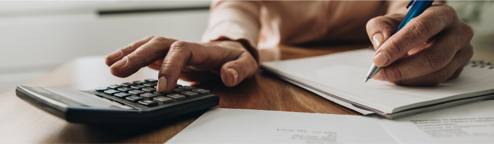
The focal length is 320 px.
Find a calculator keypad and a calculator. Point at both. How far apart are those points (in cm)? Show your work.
Calculator keypad: pixel (148, 93), depth ≈ 30.3 cm
Calculator: pixel (119, 102), depth ≈ 28.4 cm
Offset across the image ≈ 2.1 cm
Depth offset = 30.3 − 28.4 = 1.9 cm
Distance = √(offset across the image² + depth offset²) = √(2.1² + 1.9²) = 2.8 cm
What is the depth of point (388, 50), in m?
0.326
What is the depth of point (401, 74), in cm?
34.4
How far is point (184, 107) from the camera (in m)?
0.282
